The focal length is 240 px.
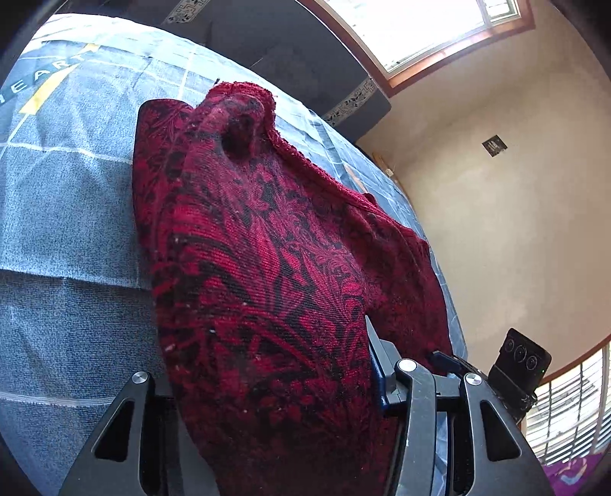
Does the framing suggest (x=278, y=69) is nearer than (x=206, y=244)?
No

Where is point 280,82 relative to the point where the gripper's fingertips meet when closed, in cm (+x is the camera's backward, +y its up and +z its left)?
(-73.8, 85.9, 12.4)

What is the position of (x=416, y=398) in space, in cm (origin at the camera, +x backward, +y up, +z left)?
(-6.1, -4.6, -3.6)

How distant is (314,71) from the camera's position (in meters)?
0.901

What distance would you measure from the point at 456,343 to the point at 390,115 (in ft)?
5.370

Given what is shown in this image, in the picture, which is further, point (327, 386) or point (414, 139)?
point (414, 139)

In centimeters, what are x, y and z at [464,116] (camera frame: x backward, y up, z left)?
(-147.5, 128.9, -142.2)

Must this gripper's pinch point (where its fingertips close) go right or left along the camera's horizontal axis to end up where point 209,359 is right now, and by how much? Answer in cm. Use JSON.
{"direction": "left", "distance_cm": 2.8}

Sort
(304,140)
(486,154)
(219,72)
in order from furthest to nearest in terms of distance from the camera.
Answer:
(486,154) > (304,140) > (219,72)

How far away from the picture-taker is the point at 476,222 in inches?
58.05

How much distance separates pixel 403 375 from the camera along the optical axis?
77mm

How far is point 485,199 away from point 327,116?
135.7 cm

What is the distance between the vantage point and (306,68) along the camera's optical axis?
85.8 cm

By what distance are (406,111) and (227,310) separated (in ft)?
6.494

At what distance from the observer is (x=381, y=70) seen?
1.180 m

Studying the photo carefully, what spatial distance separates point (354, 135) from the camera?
1358 millimetres

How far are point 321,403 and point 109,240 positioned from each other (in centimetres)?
12.2

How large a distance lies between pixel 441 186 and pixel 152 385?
211.4 cm

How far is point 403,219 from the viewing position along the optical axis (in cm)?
64.2

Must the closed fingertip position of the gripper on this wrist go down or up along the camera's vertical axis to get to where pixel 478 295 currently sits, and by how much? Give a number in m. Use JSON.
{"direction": "down", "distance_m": 0.244}

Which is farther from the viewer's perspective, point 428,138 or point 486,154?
point 428,138

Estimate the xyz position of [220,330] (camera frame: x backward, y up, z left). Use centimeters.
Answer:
(-6.3, -2.1, 2.5)

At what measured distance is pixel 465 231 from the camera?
1.538 metres

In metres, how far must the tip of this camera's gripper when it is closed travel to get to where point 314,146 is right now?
0.316

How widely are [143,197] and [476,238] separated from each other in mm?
1960

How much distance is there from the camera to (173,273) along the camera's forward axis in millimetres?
61

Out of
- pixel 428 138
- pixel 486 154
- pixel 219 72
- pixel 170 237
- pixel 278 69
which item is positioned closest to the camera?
pixel 170 237
